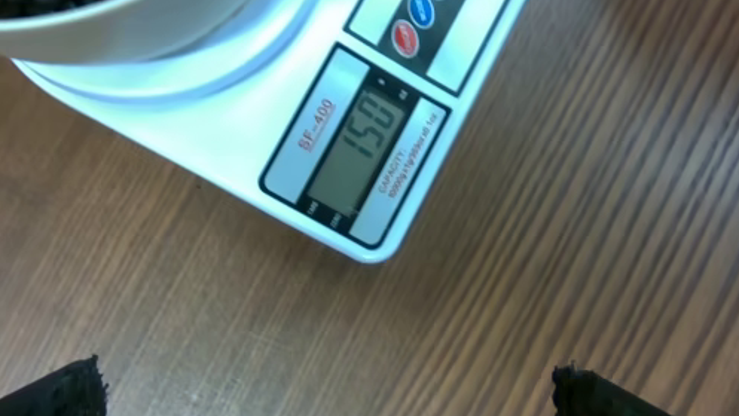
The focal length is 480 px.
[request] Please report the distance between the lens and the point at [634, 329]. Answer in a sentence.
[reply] From where the picture was taken, the point at [634, 329] is about 22.2 centimeters away.
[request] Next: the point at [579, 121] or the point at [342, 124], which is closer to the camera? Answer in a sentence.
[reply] From the camera's viewpoint, the closer of the point at [579, 121] and the point at [342, 124] is the point at [342, 124].
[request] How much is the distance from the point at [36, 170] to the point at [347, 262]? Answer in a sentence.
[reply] As the crow flies, the point at [36, 170] to the point at [347, 262] is 14.4 centimeters.
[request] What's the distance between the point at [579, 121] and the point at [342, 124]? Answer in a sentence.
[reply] The Euclidean distance from the point at [579, 121] to the point at [342, 124] measures 11.2 centimeters.
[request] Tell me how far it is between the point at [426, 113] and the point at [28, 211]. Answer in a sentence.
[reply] A string stretched from the point at [426, 113] to the point at [28, 211] would measure 17.8 centimeters.
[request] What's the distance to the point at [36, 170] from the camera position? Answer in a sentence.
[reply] Relative to the camera, the point at [36, 170] sits at a depth of 20.5 centimeters.
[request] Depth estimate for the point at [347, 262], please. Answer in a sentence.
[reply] The depth of the point at [347, 262] is 21.3 centimeters.
